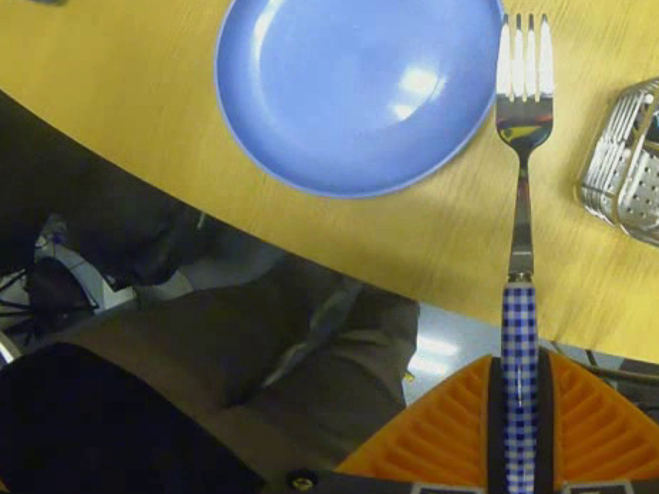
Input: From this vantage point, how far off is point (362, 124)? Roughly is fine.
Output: Depth: 307 mm.
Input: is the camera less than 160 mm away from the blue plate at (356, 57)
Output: no
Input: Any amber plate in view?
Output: no
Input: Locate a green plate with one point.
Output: I can't answer that: there isn't a green plate in the photo.
